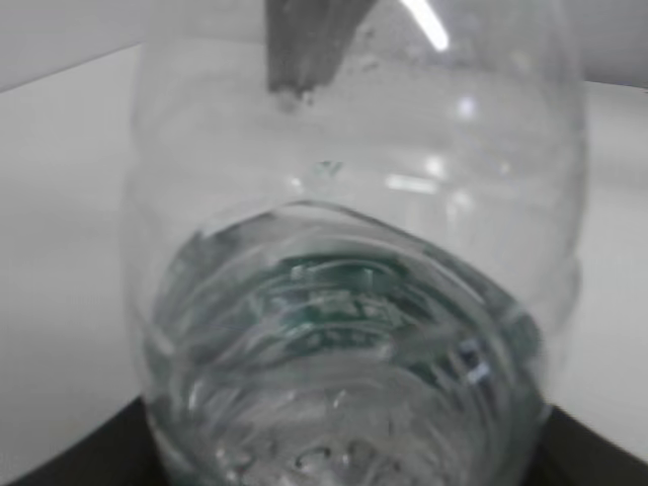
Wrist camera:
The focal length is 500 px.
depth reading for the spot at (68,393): 0.147 meters
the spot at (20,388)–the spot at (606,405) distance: 0.174 meters
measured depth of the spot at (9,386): 0.146 meters
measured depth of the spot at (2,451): 0.130 meters
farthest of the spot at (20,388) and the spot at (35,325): The spot at (35,325)
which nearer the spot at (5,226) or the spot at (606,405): The spot at (606,405)
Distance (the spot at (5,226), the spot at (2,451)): 0.119 meters
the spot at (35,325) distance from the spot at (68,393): 0.035 meters
